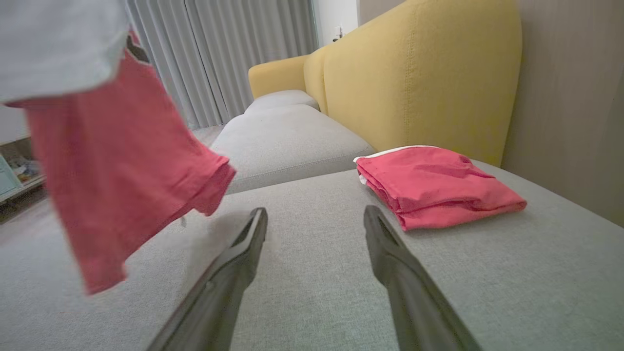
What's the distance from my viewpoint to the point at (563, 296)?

17.9 centimetres

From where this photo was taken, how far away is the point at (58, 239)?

38.2 centimetres

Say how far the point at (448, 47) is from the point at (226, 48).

340.0 centimetres

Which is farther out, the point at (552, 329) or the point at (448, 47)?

The point at (448, 47)

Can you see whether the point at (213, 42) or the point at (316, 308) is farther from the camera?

The point at (213, 42)

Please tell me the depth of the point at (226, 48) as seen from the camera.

313.0 centimetres

